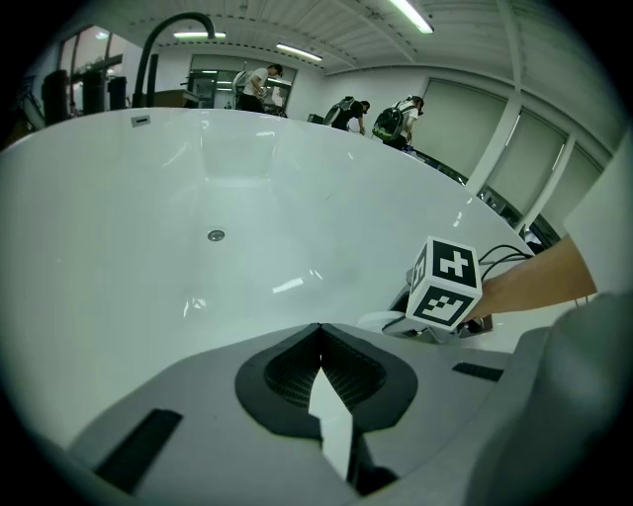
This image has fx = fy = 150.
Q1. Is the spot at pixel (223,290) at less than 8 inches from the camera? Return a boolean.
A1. False

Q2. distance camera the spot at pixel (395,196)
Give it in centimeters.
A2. Roughly 32.3 centimeters.

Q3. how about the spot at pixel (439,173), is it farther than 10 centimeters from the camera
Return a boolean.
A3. True

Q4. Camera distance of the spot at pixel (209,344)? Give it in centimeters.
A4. Roughly 26.5 centimeters.

